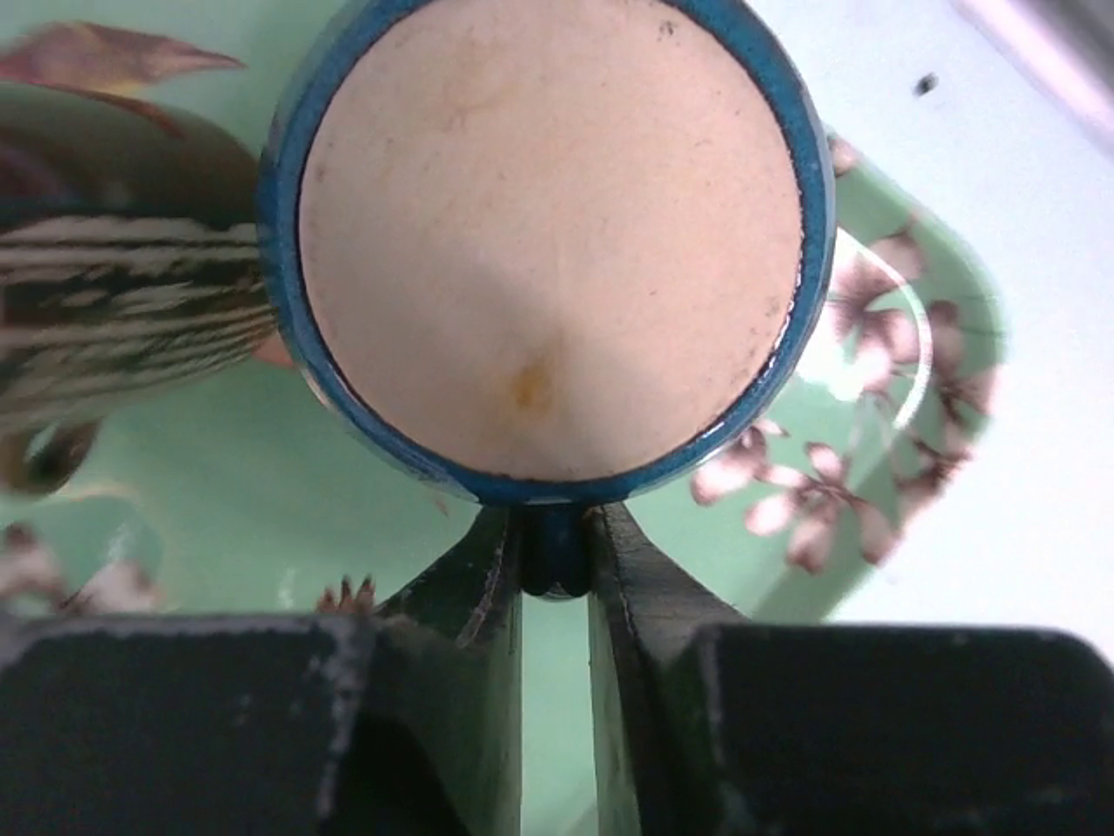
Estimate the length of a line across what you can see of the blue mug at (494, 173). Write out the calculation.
Actual size ≈ 8.9 cm
Edges: (322, 35), (772, 397)
Size in pixels = √((772 − 322)² + (397 − 35)²) = 578 px
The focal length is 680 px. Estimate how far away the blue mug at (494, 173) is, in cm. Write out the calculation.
Distance from the camera = focal length × actual size ÷ size in pixels = 680 × 8.9 ÷ 578 = 10.5 cm
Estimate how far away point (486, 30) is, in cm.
9.7
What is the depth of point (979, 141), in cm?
17.3
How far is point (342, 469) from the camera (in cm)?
18.7
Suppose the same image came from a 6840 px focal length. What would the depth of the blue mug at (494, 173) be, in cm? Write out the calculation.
Distance from the camera = focal length × actual size ÷ size in pixels = 6840 × 8.9 ÷ 578 = 105.3 cm
